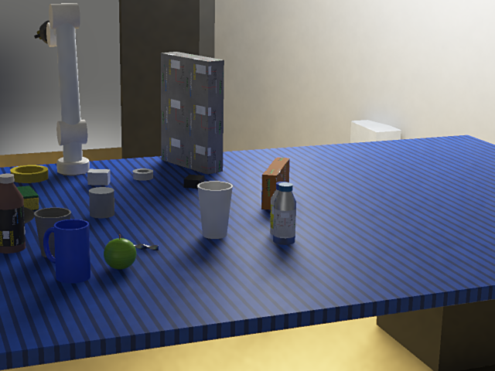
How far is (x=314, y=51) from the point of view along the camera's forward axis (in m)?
5.77

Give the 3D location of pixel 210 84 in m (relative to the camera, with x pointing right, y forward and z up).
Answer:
(-0.099, 2.490, 0.271)

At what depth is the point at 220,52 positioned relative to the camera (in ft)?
21.72

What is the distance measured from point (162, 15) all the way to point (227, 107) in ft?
8.96

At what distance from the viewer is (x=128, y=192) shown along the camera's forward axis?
7.769 feet

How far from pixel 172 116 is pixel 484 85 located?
254.1cm

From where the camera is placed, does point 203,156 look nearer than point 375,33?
Yes

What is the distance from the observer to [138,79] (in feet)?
13.02

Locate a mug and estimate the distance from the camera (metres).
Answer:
(69, 250), 1.737 metres

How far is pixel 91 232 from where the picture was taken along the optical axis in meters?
2.05

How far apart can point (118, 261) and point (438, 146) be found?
145.1cm

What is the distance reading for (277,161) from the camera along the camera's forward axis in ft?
7.69

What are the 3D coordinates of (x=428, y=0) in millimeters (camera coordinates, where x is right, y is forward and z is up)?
(963, 4942, 988)

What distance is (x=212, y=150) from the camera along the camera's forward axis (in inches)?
100.12

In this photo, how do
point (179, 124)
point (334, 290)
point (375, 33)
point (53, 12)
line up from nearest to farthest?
point (334, 290) < point (53, 12) < point (179, 124) < point (375, 33)

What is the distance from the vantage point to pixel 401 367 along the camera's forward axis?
3.50m

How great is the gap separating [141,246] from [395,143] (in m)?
1.27

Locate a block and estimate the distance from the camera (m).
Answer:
(98, 177), 2.421 m
